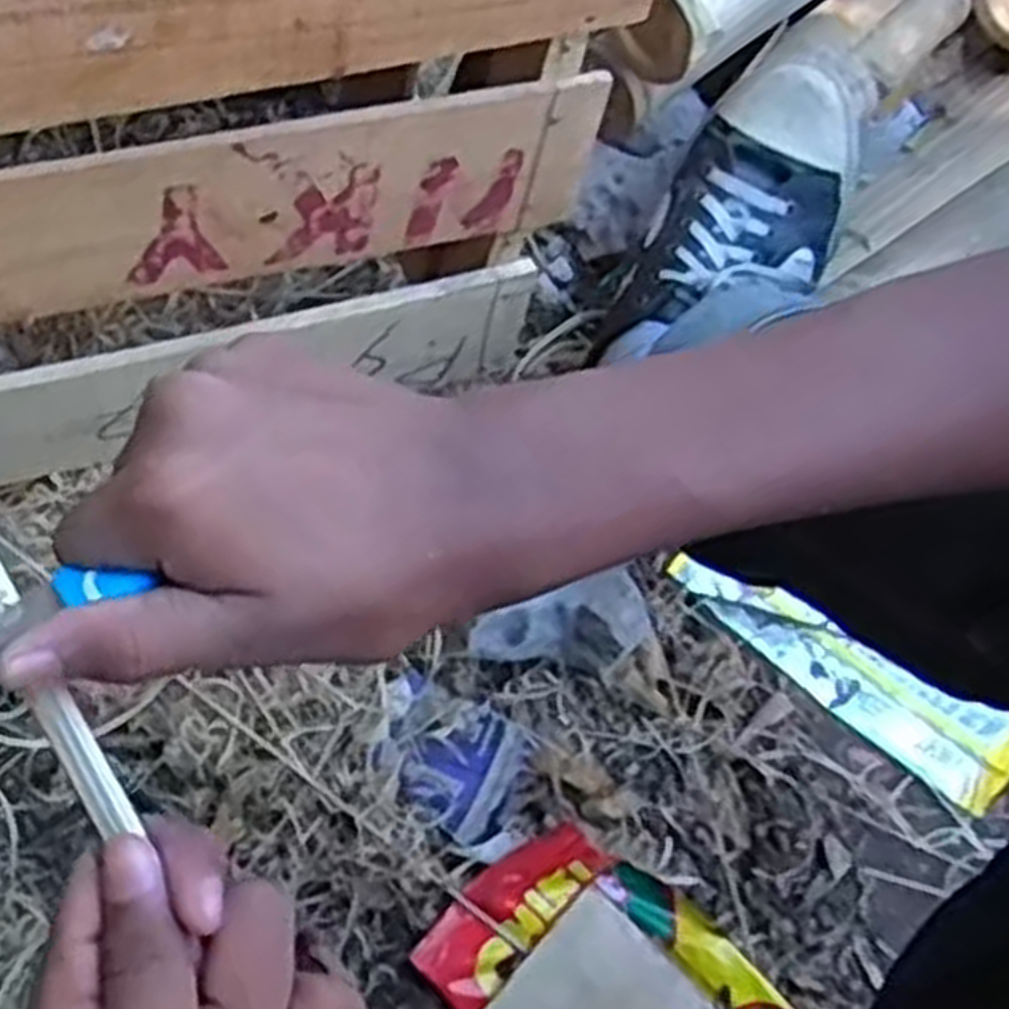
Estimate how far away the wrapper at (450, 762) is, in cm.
65.9
